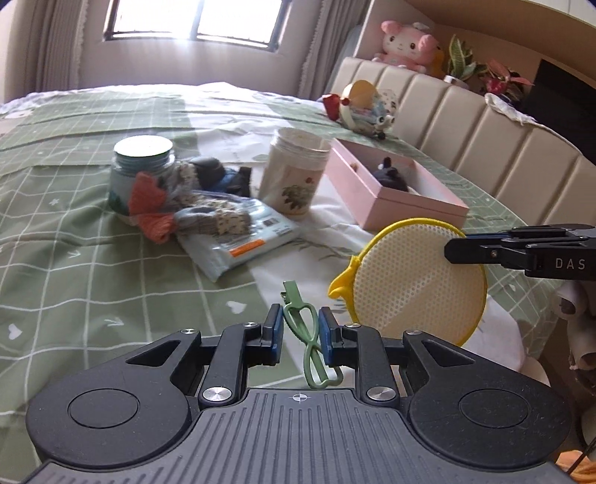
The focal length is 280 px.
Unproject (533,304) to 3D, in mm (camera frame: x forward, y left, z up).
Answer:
(332, -386, -97)

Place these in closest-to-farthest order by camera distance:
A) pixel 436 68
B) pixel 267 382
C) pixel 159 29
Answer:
1. pixel 267 382
2. pixel 436 68
3. pixel 159 29

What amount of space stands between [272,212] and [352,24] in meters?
2.307

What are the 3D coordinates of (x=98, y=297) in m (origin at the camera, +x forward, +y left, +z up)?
(0.177, 0.160, -0.041)

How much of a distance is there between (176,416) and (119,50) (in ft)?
7.455

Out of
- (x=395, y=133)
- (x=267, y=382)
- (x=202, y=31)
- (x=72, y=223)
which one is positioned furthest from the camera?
(x=202, y=31)

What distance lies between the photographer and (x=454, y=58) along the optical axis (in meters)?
0.958

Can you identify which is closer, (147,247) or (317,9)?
(147,247)

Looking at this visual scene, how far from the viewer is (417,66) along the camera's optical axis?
4.001 feet

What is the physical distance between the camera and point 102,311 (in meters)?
0.169

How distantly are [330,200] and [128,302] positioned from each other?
1.026 feet

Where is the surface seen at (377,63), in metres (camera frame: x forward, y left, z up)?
(1.132, -0.383, 0.904)

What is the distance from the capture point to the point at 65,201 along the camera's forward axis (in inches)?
9.70

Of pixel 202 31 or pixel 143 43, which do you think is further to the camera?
pixel 202 31

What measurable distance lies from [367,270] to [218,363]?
5.68 inches

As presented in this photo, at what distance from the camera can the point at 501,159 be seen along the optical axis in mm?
701

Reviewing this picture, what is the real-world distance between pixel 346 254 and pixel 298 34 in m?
2.264

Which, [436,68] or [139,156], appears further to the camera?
[436,68]

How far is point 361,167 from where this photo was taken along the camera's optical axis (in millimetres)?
386

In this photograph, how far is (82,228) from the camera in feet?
0.753

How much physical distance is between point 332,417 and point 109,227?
11.51 inches

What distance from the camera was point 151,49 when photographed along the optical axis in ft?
4.664

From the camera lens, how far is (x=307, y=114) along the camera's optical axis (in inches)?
38.02
